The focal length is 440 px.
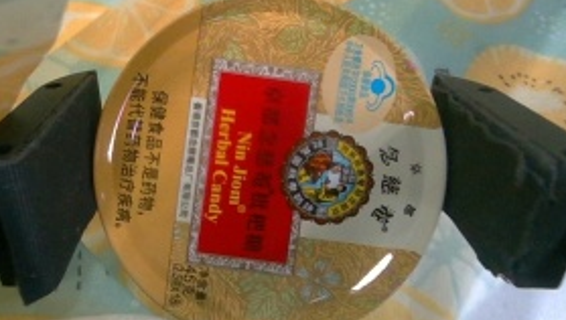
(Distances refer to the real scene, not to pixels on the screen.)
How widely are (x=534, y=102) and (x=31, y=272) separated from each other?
0.160 m

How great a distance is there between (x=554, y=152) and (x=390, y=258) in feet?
0.104

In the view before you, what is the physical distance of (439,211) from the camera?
0.277ft

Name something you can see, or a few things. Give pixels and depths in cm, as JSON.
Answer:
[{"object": "round gold tin", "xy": [250, 150], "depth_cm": 7.9}]

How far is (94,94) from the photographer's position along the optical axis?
0.283 feet

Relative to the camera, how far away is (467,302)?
0.137 metres

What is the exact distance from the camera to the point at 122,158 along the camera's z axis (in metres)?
0.077

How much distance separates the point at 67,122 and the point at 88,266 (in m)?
0.053

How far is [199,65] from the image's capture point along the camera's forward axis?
0.257ft

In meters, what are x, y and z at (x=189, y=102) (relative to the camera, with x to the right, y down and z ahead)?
(-0.017, -0.010, 0.078)

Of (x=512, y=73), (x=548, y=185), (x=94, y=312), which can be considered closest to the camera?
(x=548, y=185)

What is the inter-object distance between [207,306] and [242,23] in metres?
0.052

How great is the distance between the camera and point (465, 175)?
0.086 meters

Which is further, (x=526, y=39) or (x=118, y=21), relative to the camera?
(x=526, y=39)

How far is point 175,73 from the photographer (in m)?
0.078

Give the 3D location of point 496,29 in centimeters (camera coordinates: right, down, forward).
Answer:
(7.7, -4.8, 16.8)

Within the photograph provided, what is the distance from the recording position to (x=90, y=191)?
8.6cm

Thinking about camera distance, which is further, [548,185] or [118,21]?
[118,21]
